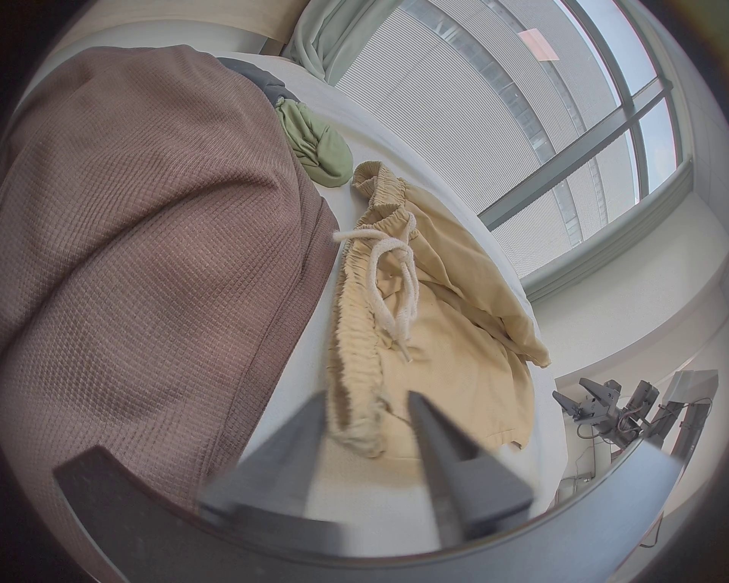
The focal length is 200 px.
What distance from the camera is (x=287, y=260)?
0.356ft

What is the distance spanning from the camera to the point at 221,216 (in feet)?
0.26

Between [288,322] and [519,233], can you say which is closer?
[288,322]

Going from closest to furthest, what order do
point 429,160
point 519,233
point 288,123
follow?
point 288,123 < point 429,160 < point 519,233

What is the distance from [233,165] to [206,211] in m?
0.03

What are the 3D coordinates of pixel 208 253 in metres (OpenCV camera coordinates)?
(-0.069, -0.017, 0.073)

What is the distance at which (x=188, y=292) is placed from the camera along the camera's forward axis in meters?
0.06

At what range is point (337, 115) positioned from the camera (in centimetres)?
35.5

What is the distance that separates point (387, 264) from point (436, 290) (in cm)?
7.5

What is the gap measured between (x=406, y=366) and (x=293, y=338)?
81 millimetres

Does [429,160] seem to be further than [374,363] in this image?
Yes

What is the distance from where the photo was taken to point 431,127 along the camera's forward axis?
87.8 cm

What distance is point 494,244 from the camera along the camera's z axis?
990 millimetres

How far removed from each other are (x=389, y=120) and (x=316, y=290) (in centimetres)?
121.6

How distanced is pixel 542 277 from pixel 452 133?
4.436ft

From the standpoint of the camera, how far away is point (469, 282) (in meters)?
0.17

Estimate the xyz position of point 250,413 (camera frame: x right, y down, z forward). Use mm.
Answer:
(-51, 55, 73)

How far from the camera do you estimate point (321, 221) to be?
0.15m

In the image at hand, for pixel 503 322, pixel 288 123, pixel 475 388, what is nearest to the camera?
pixel 288 123

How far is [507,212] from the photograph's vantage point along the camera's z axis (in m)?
1.10

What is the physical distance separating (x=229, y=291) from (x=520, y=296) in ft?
3.49

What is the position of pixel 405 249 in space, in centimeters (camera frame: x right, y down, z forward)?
(3.0, -3.0, 13.9)

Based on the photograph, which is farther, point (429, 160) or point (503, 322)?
point (429, 160)
